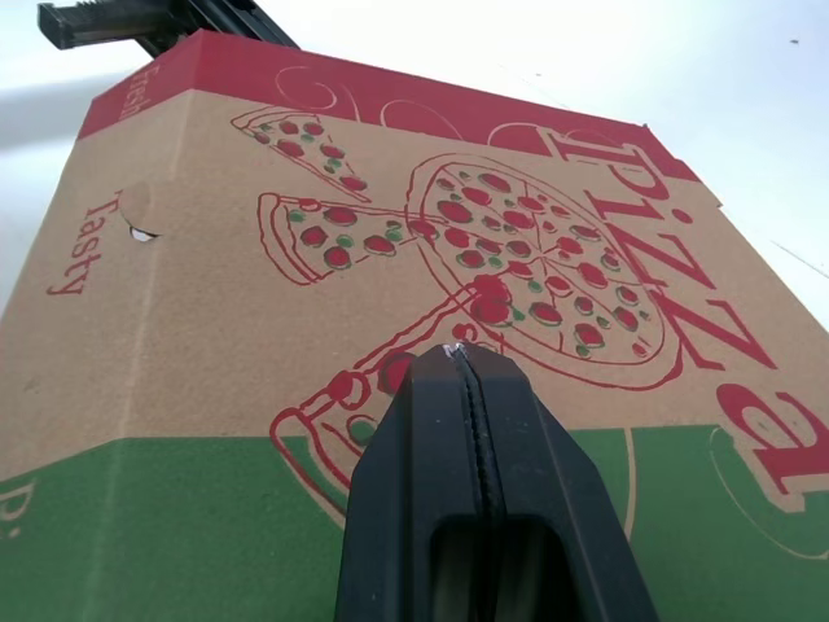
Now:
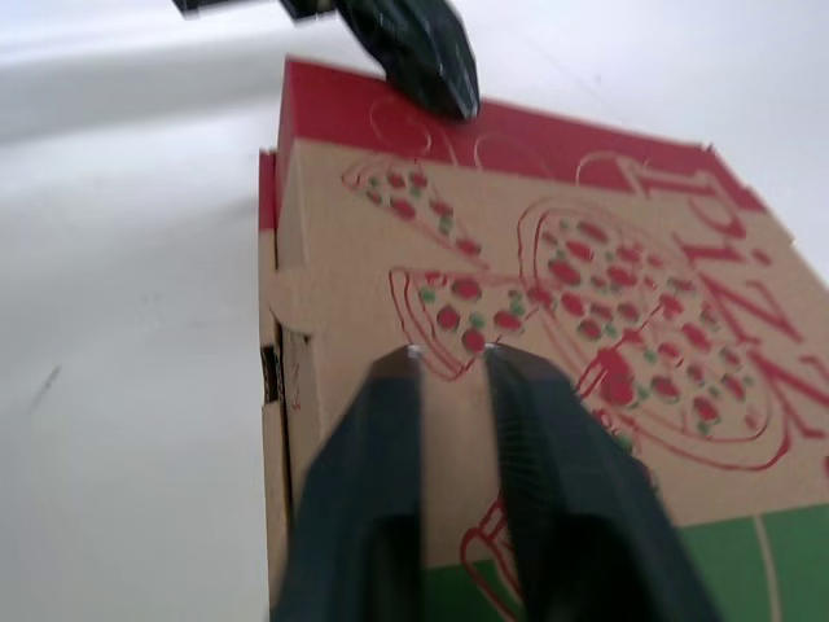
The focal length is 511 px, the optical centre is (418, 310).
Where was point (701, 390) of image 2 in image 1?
[587, 318]
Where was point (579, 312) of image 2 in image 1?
[462, 244]
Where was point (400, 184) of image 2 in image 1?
[293, 131]
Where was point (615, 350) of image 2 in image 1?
[496, 278]
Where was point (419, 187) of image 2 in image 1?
[312, 134]
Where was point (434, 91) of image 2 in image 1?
moved
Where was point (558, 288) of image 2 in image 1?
[444, 223]
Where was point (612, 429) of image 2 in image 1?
[475, 342]
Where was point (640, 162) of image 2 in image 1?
[562, 133]
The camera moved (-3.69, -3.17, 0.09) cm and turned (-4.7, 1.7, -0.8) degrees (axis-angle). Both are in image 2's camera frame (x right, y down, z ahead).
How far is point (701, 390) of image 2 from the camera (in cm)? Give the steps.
In image 1: (587, 318)
Lens distortion: small
Without the rotation = (587, 318) rotated by (4.7, -1.7, 0.8) degrees = (571, 278)
Shift in x = 571 - 701 = -130 px
Pixels from centre = 571 - 418 = 153 px
Depth = (focal length * move right - pixels from centre * move ahead) / shift = (511 * (-3.69) - 153 * 0.09) / (-130) = (-1885.59 - 13.77) / (-130) = -1899.36 / (-130) = 14.6 cm
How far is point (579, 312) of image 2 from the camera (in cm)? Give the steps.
In image 1: (462, 244)
Lens distortion: small
Without the rotation = (462, 244) rotated by (4.7, -1.7, 0.8) degrees = (448, 202)
Shift in x = 448 - 579 = -131 px
Pixels from centre = 448 - 418 = 30 px
Depth = (focal length * move right - pixels from centre * move ahead) / shift = (511 * (-3.69) - 30 * 0.09) / (-131) = (-1885.59 - 2.7) / (-131) = -1888.29 / (-131) = 14.4 cm
